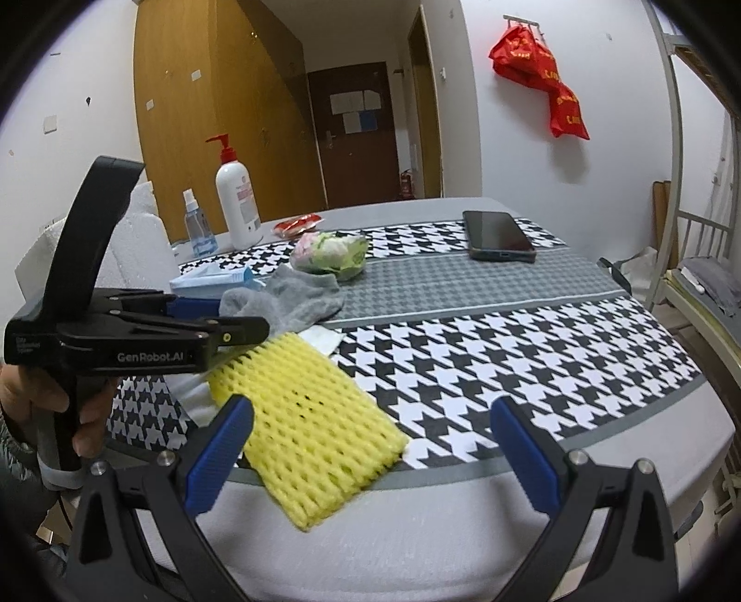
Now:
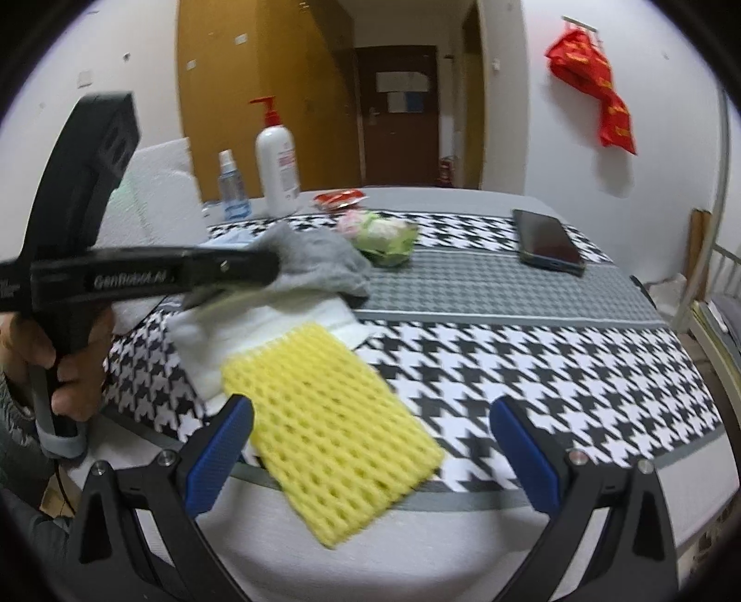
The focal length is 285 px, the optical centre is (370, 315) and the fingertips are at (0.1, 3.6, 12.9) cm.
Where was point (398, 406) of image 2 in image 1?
[363, 399]
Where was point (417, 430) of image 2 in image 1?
[380, 418]
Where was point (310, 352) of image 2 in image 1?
[285, 357]
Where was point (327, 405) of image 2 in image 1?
[300, 402]
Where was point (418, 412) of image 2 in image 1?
[376, 403]
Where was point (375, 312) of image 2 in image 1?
[333, 322]
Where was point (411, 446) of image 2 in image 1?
[373, 432]
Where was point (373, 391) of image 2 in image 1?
[340, 386]
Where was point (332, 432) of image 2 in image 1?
[304, 425]
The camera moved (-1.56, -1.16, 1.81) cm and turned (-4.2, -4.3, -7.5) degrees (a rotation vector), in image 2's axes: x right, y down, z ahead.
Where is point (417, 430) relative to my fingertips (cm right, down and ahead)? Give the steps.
Match in image 1: (380, 418)
Lens distortion: too large to triangulate
Depth by eye ≈ 11.6 cm
Right of the camera ≈ 2.1 cm
Down from the camera ≈ 5.1 cm
From the fingertips = (right, down, depth) - fingertips = (2.1, 5.1, 11.6) - (0.1, 3.6, 12.9) = (2.0, 1.5, -1.3) cm
Between the fingers? maybe
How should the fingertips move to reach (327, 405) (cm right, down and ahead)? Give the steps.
Match in image 1: (300, 402)
Lens distortion: small
Corrected for the turn = (300, 402) rotated by (4.2, 4.3, 7.5) degrees = (314, 370)
Disparity in y = 370 - 405 = -35 px
Pixels from centre = 370 - 315 = 55 px
Depth = (focal length × move down - pixels from centre × move ahead) / disparity = (285 × (-1.16) - 55 × 1.81) / (-35) = (-330.6 - 99.55) / (-35) = -430.15 / (-35) = 12.3 cm
Right of the camera ≈ -1.9 cm
Down from the camera ≈ 4.1 cm
From the fingertips = (right, down, depth) - fingertips = (-1.9, 4.1, 12.3) - (0.1, 3.6, 12.9) = (-2.0, 0.5, -0.6) cm
Between the fingers? maybe
